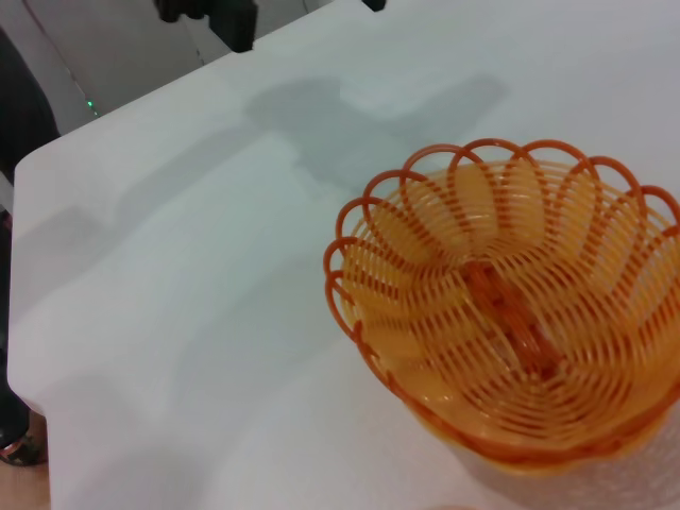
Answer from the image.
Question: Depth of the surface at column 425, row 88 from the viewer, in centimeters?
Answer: 51.8 cm from the camera.

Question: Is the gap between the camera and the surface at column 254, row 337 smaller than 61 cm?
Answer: Yes

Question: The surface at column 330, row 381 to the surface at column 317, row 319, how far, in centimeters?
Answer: About 4.7 cm.

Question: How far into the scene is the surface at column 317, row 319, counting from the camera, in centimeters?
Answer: It's roughly 35.1 cm from the lens.

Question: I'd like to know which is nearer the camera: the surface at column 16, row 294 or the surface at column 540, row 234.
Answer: The closer one is the surface at column 540, row 234.

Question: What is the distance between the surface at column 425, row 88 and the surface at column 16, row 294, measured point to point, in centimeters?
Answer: Somewhere around 34.6 cm.

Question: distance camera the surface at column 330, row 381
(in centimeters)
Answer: About 31.3 cm from the camera.

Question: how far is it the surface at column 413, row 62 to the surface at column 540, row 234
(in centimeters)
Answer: approx 30.0 cm

